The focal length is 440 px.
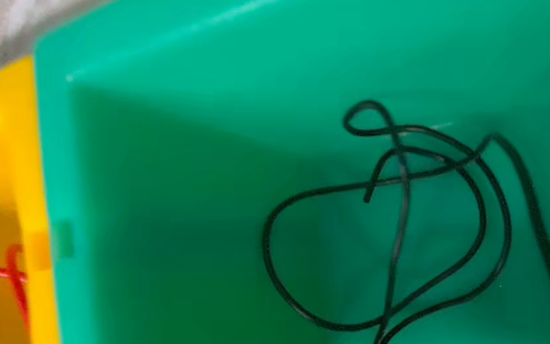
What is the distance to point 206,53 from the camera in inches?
3.11

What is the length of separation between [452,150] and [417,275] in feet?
0.116

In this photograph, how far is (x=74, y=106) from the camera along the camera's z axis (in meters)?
0.090

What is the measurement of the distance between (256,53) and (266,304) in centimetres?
6.4

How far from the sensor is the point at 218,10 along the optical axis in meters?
0.071

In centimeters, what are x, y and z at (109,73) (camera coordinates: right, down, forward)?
(-2.6, -1.5, 8.6)

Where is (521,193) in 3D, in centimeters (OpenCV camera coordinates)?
(6.6, 0.5, 10.8)

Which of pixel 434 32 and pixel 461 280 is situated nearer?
pixel 434 32

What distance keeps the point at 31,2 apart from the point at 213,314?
7.89 inches

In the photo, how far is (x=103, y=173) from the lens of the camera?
3.57 inches

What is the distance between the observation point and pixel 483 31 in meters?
0.073

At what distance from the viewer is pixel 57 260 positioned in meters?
0.089

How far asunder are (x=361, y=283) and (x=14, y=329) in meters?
0.141

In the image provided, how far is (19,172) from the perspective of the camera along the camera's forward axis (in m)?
0.099

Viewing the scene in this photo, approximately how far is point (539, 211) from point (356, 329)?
0.207ft

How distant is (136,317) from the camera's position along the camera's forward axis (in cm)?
9.0

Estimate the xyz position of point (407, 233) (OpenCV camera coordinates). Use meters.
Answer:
(0.040, 0.017, 0.126)

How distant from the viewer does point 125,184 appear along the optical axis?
0.306ft
